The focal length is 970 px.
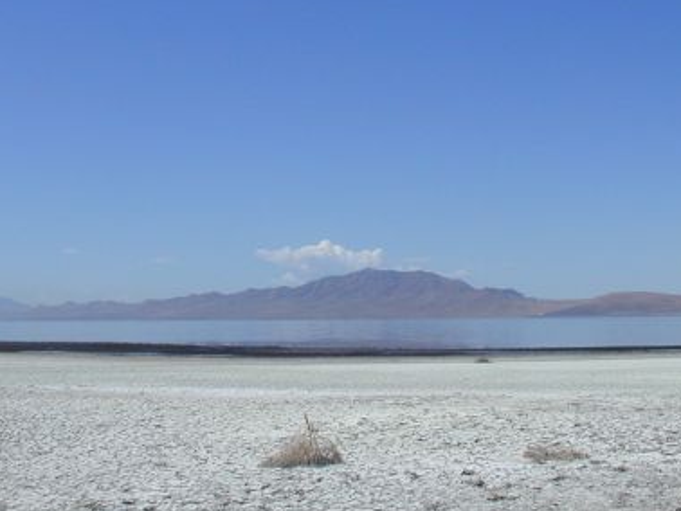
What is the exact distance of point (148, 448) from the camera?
15134mm

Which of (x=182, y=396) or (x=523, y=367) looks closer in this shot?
(x=182, y=396)

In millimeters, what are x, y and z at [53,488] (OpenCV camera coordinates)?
(-3454, 2812, 11861)

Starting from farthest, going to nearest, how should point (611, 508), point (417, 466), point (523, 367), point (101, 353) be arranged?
point (101, 353)
point (523, 367)
point (417, 466)
point (611, 508)

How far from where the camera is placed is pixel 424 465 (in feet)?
43.0

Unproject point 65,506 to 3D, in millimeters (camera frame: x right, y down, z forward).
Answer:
(-2998, 2749, 10762)

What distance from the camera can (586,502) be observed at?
10.6 meters

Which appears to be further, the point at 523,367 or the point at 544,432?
the point at 523,367

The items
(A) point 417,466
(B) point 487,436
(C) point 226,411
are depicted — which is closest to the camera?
(A) point 417,466

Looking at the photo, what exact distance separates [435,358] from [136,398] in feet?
87.8

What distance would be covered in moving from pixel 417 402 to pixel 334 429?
17.5 ft

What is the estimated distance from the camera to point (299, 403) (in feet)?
73.5

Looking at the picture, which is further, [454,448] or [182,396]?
[182,396]

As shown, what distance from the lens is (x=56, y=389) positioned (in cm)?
2694

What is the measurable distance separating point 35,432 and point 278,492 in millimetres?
7621

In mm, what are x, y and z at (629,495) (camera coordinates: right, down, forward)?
(3273, 2726, 10879)

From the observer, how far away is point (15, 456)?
47.9 ft

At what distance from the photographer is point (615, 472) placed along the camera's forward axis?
40.2 ft

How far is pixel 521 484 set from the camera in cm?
1156

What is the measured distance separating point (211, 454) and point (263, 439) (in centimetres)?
168

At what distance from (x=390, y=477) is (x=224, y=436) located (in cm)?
513

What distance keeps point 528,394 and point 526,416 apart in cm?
587

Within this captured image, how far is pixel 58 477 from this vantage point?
12642 millimetres
